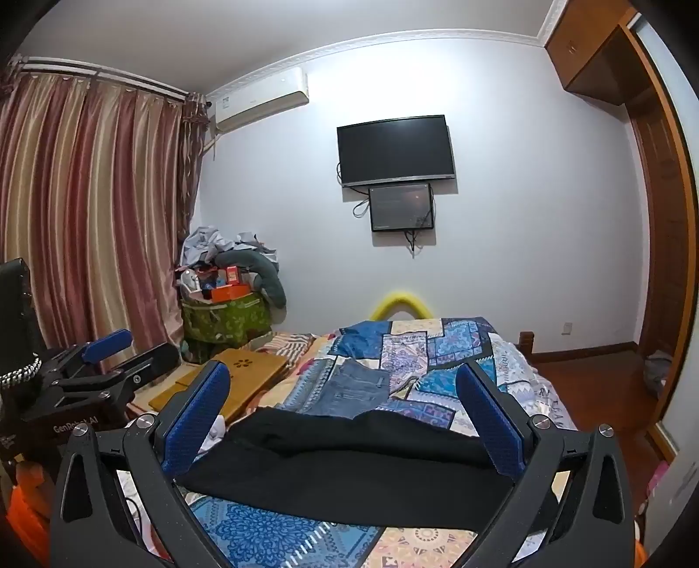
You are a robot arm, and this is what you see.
Could you tell me how far apart the spot at pixel (365,192) and the spot at pixel (131,149) really are? Answer: 173 centimeters
Depth-wise, which is further back, the spot at pixel (244,474) or the spot at pixel (365,192)? Answer: the spot at pixel (365,192)
The spot at pixel (264,228) is how far from the camera? Answer: 197 centimeters
Let me know the depth of the spot at pixel (131,149). Answer: 128 centimeters
Along the viewing direction, how far away is the spot at pixel (522,150)? Answer: 130 centimeters
Pick the farther one: the spot at pixel (227,215) or the spot at pixel (399,498). Answer: the spot at pixel (227,215)
The spot at pixel (399,498) is how far from the spot at pixel (264,228)? Answer: 196 centimeters
